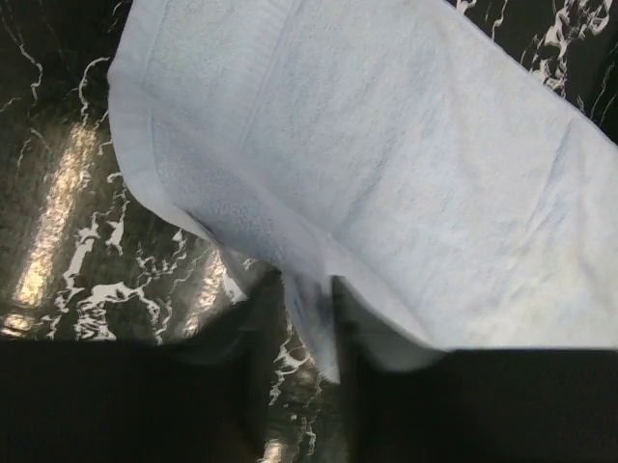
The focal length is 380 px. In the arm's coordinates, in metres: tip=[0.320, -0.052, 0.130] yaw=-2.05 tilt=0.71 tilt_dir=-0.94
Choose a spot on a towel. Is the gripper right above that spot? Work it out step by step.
Towel: pixel (359, 140)
Where the gripper would land: (274, 252)
Gap right in the image ≈ 0.084 m
Gap up in the image ≈ 0.056 m
Image right, in the arm's axes = (cos(yaw), sin(yaw)) = (cos(-2.05), sin(-2.05)) = (-0.461, -0.887)
Image up, in the arm's axes = (-sin(yaw), cos(yaw)) = (0.887, -0.461)
Move = gap right × image right + gap up × image up = 0.084 × (-0.461, -0.887) + 0.056 × (0.887, -0.461) = (0.011, -0.100) m
Target = tip + move = (0.320, -0.052) + (0.011, -0.100) = (0.331, -0.152) m
Length of the move = √(0.011² + (-0.100)²) = 0.101 m
Lined up (within 0.02 m)? 0.101 ≥ 0.02, so no
